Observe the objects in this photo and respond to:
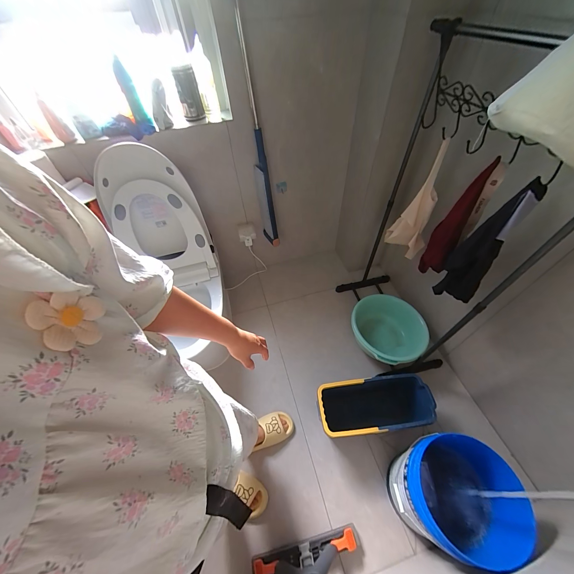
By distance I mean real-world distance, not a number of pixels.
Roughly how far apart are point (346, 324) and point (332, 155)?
3.028ft

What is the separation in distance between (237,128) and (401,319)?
4.023ft

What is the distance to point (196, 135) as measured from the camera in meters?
1.05

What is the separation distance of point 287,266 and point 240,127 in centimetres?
89.7

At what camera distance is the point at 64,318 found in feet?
0.57

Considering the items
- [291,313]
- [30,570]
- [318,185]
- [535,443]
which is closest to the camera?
[30,570]

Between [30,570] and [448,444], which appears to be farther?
[448,444]

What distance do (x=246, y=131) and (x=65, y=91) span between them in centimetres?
66.3

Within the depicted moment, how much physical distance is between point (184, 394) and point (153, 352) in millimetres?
71

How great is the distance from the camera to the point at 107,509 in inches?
6.90

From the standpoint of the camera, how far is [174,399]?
0.25 metres

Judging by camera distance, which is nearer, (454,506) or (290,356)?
(454,506)

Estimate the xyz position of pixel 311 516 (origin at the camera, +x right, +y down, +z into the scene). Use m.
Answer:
(0.098, 0.923, 0.997)

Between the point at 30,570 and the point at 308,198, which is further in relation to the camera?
the point at 308,198

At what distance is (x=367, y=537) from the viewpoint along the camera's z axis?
954mm

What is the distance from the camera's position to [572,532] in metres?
0.69

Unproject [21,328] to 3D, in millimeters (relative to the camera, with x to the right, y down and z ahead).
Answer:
(-160, 25, 149)

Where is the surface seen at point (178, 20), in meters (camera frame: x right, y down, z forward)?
(-0.161, -0.395, 0.367)

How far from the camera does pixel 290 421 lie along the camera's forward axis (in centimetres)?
117.0

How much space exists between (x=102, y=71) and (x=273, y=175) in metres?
0.75

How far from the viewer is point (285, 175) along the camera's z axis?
1.32 m

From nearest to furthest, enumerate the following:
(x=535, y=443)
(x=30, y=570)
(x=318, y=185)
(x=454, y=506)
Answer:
1. (x=30, y=570)
2. (x=454, y=506)
3. (x=535, y=443)
4. (x=318, y=185)

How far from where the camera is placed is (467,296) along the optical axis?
2.926 ft
